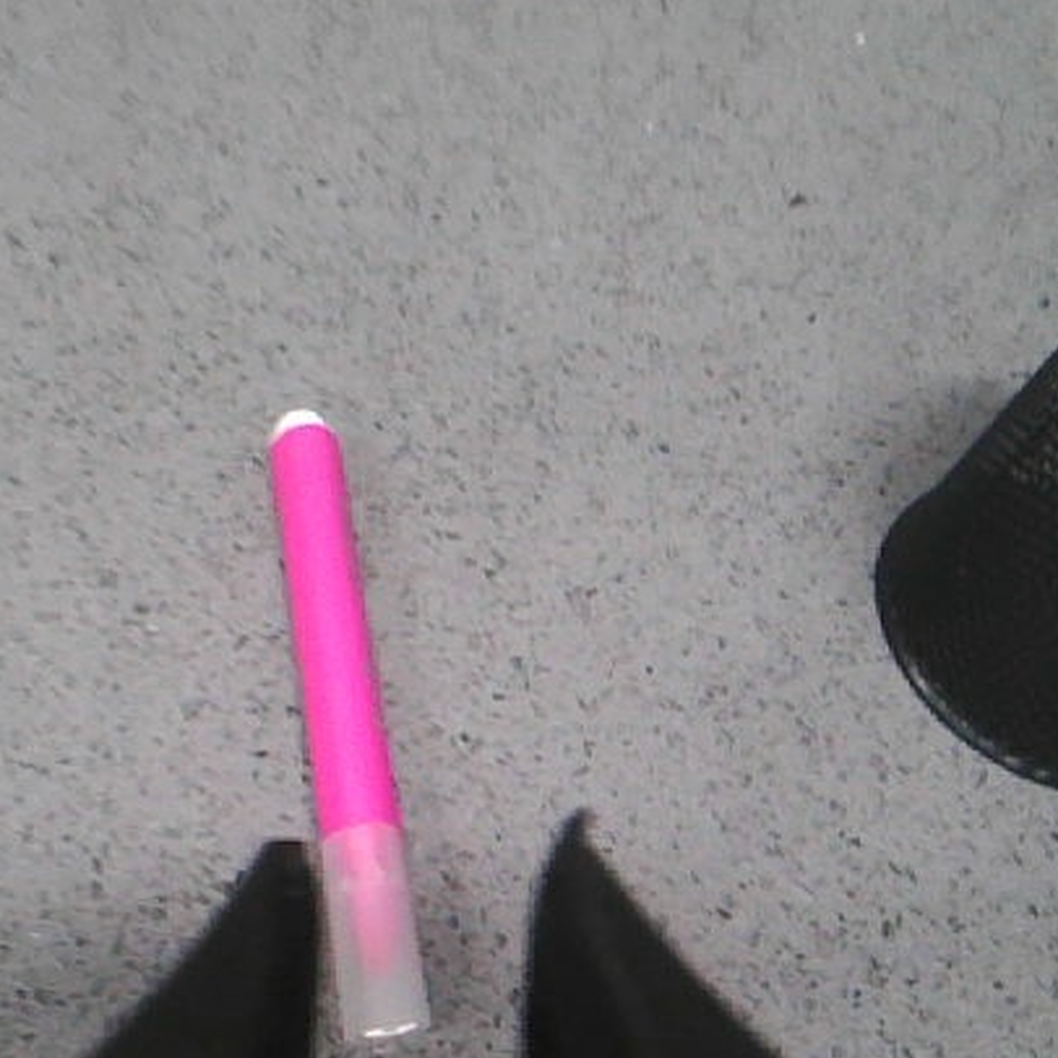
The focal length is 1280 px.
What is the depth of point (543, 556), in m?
0.290
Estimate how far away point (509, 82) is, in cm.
37.1
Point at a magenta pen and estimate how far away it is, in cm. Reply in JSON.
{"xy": [334, 686], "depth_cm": 25.1}
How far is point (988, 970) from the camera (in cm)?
25.7
